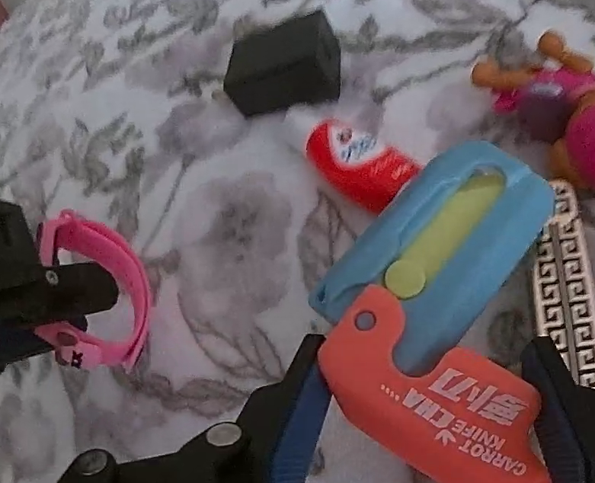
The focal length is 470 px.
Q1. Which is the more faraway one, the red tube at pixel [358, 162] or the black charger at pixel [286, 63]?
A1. the black charger

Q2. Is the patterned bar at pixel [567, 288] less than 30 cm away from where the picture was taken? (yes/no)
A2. yes

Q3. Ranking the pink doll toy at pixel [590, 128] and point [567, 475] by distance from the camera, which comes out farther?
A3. the pink doll toy at pixel [590, 128]

